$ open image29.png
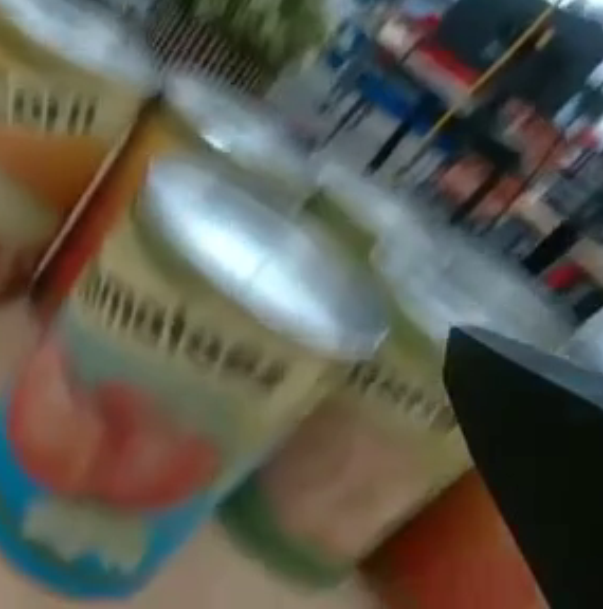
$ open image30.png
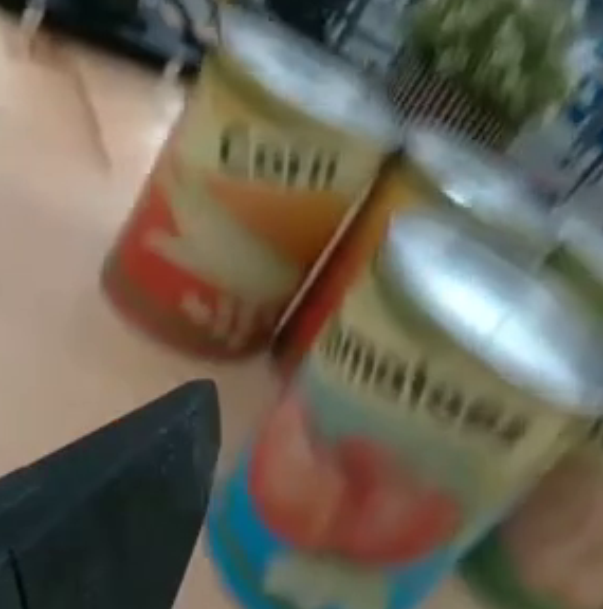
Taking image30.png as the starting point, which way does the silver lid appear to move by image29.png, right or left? left
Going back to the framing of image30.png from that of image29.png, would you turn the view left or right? left
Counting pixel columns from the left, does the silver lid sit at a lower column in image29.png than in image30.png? yes
